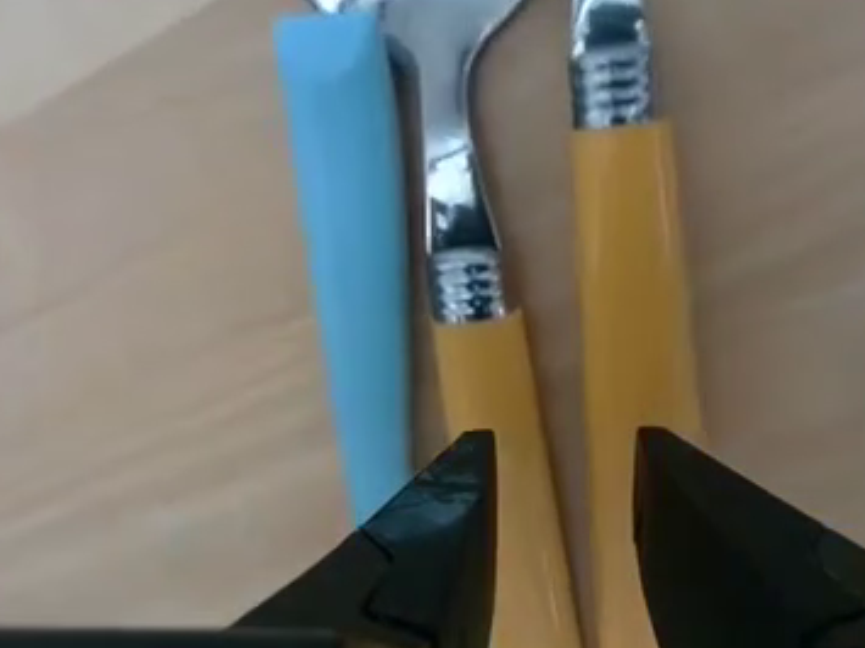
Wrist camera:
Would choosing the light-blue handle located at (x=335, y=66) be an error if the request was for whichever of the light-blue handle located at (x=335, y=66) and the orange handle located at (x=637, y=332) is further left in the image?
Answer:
no
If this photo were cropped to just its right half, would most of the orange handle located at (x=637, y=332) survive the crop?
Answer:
yes
